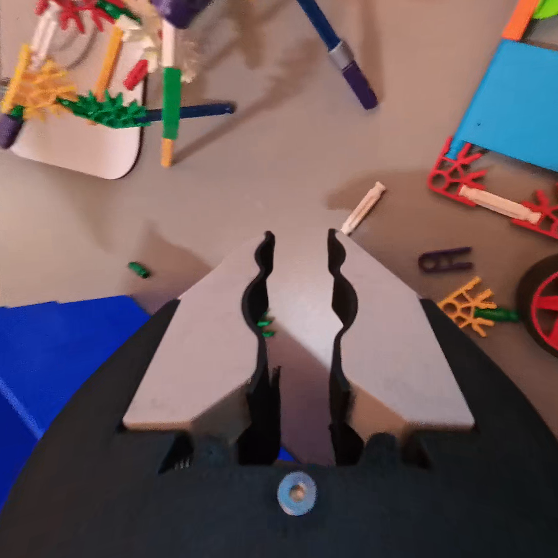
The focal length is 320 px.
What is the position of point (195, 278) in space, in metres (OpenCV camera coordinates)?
(-0.058, -0.001, 0.231)

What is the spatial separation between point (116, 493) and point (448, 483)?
0.173 ft

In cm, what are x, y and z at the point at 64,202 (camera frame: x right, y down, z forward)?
(-18.0, -6.6, 28.5)

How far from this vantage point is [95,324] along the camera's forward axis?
223 mm

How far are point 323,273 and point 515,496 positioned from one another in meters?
0.140

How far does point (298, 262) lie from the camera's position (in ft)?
0.628

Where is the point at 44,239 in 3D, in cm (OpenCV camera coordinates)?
(-21.0, -3.7, 30.7)

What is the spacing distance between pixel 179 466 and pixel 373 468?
36 millimetres

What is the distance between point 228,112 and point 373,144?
0.090 meters

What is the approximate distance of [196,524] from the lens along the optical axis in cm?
4.8

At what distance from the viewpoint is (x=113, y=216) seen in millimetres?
259

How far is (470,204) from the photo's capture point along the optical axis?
0.138 metres

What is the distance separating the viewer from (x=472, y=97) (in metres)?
0.135

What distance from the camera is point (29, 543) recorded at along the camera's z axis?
0.051 m

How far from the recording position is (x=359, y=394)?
0.223ft

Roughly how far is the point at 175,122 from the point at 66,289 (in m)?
0.238

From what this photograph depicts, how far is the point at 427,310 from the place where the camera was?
0.287 feet
